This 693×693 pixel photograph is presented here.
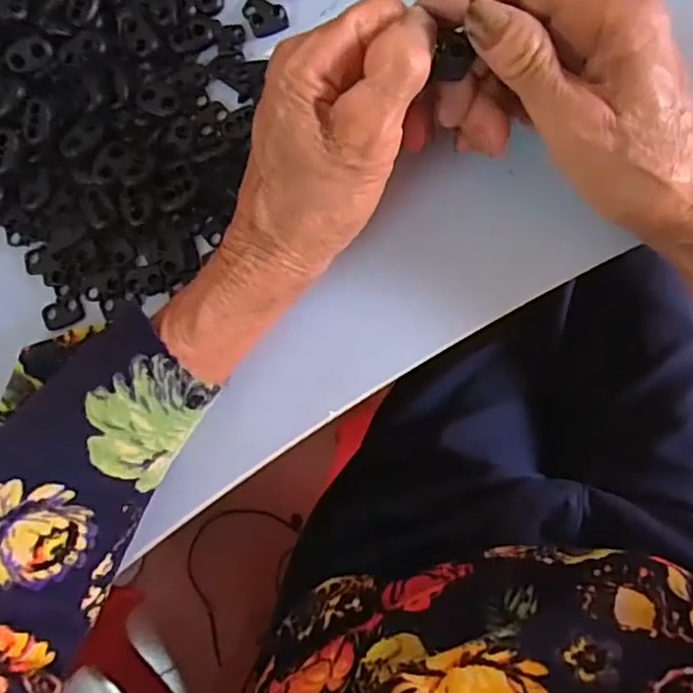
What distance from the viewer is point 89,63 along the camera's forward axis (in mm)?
293

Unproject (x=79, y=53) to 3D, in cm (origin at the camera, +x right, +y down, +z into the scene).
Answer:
(-12.5, -13.8, 29.1)

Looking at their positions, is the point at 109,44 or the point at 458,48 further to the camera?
the point at 109,44

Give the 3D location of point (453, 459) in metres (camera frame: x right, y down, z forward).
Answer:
(0.071, 0.073, 0.400)

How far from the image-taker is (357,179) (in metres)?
0.216

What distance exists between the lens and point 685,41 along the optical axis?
0.842 ft

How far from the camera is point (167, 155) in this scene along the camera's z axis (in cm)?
28.5

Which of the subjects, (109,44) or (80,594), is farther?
(109,44)

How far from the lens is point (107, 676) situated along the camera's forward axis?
1.011 metres

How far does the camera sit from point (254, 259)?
0.762 ft

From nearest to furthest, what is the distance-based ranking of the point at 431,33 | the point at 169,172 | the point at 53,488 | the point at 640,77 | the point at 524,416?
the point at 640,77, the point at 431,33, the point at 53,488, the point at 169,172, the point at 524,416

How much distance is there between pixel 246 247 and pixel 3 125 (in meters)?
0.149

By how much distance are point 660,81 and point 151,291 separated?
0.229 m

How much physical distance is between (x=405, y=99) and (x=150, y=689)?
1081mm

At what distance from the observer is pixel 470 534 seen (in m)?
0.369

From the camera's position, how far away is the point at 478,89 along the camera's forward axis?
232mm

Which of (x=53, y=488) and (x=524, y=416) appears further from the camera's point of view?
(x=524, y=416)

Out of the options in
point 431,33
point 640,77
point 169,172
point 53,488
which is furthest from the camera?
point 169,172

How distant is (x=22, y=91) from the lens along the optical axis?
294 millimetres

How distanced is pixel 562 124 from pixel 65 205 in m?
0.225

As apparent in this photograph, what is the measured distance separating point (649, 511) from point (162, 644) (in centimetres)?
91.7

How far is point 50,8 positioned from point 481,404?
1.100 ft

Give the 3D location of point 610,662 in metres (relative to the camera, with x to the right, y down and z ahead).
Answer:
(0.116, 0.138, 0.268)
